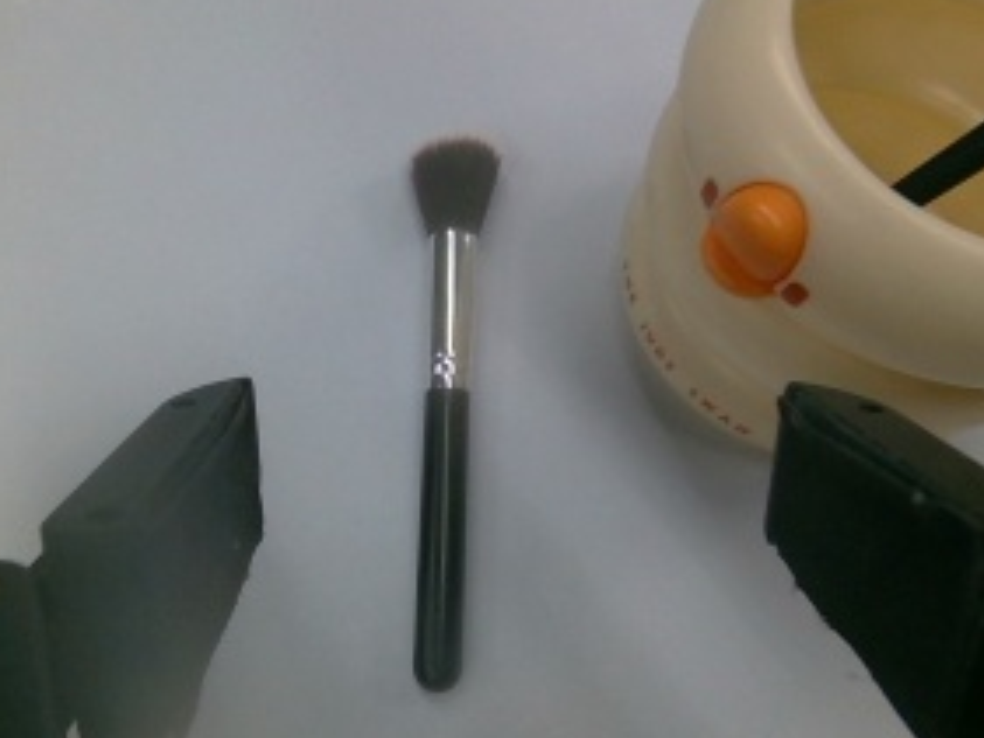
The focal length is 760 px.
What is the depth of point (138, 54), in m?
0.25
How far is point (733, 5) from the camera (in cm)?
13.0
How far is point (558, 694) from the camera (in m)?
0.19
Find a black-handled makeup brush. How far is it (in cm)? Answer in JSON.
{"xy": [456, 166], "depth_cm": 21.2}
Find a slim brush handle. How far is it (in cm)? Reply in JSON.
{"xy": [446, 417], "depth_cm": 19.7}
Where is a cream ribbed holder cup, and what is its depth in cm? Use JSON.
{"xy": [982, 302], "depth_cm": 11.3}
